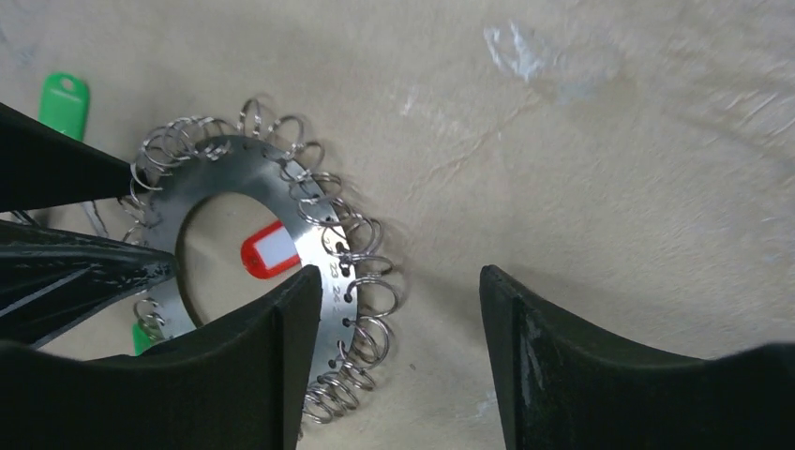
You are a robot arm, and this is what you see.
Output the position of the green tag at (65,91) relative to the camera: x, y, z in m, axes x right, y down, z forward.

-0.195, -0.080, 0.230

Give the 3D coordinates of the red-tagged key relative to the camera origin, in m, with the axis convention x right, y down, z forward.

-0.064, 0.010, 0.193

